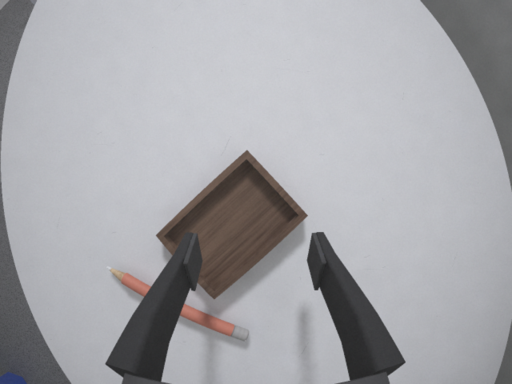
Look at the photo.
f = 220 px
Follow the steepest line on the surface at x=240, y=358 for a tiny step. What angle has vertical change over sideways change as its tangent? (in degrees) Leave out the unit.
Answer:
0
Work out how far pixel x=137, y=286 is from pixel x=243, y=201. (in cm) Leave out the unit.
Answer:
11
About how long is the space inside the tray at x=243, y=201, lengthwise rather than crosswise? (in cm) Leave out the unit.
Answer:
8
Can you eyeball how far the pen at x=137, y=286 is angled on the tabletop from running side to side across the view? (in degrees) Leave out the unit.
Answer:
23
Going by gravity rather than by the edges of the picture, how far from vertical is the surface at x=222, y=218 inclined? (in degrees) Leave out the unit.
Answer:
90
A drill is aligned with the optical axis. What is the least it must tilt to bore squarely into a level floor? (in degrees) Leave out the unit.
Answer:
4
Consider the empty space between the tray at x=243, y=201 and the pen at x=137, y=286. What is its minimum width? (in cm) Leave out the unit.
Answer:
2
